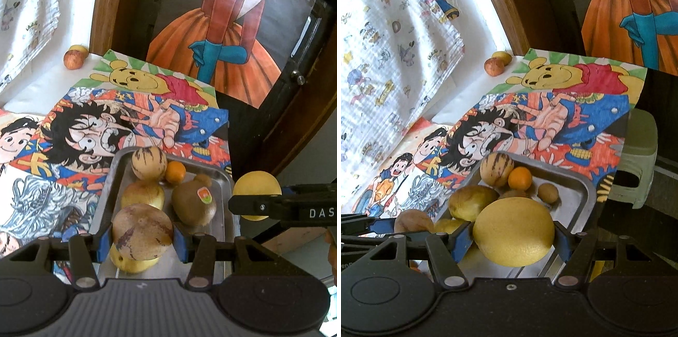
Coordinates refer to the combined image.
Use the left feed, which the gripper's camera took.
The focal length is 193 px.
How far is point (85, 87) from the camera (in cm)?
40.9
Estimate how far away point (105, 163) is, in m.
0.294
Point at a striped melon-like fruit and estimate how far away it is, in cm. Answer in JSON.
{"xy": [148, 163], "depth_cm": 25.6}
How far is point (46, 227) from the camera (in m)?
0.213
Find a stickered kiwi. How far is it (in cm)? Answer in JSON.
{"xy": [194, 205], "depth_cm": 23.0}
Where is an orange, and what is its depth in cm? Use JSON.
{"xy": [175, 172], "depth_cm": 27.6}
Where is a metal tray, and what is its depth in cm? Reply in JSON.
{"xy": [110, 179], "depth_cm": 26.4}
